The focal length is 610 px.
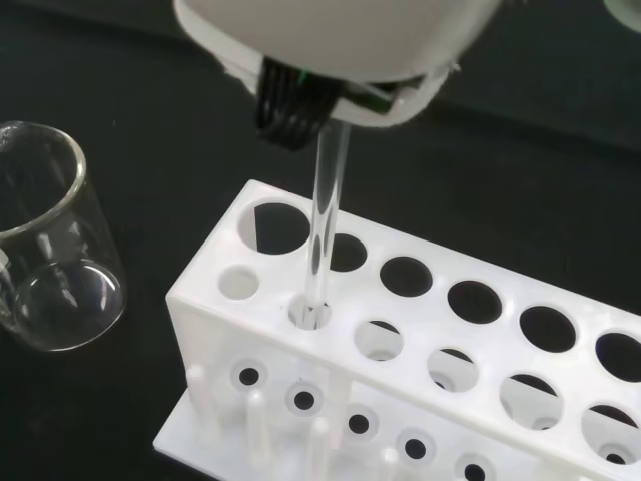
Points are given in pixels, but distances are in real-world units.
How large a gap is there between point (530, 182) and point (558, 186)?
1.8cm

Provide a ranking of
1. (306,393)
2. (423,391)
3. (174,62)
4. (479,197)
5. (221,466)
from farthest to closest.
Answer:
(174,62)
(479,197)
(306,393)
(221,466)
(423,391)

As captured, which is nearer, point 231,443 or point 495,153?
point 231,443

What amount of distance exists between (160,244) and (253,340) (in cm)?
14.9

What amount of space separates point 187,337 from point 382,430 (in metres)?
0.114

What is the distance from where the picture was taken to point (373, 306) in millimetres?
249

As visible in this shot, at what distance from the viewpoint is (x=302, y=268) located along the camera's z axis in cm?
25.5

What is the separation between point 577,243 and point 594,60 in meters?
0.197

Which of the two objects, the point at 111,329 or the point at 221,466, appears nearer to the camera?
the point at 221,466

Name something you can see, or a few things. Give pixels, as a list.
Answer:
- rod [327,215]

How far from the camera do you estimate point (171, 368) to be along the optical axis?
0.316m

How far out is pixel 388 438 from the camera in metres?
0.303

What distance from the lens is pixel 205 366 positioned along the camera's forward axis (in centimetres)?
28.6

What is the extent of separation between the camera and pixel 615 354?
1.087ft

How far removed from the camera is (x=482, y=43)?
0.504 meters

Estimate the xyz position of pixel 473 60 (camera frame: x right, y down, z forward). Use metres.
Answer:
(0.119, -0.144, 0.488)

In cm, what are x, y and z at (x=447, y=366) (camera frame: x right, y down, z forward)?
(6.4, 6.4, 31.6)

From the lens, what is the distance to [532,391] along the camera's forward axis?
0.307 m
